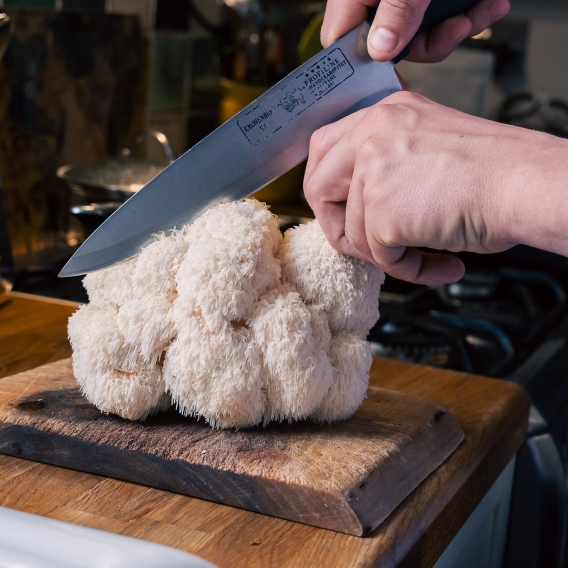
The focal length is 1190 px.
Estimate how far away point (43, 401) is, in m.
0.652
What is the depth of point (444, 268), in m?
0.647
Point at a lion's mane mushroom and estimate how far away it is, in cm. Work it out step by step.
Pixel: (230, 324)
Opposite edges: (71, 338), (377, 313)
Apparent size = √((377 − 71)² + (338 − 313)²) = 307 px
Real size ≈ 16.0 cm
Distance = focal length × real size / apparent size = 1190 × 16.0 / 307 = 62.0 cm
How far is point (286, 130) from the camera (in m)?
0.649
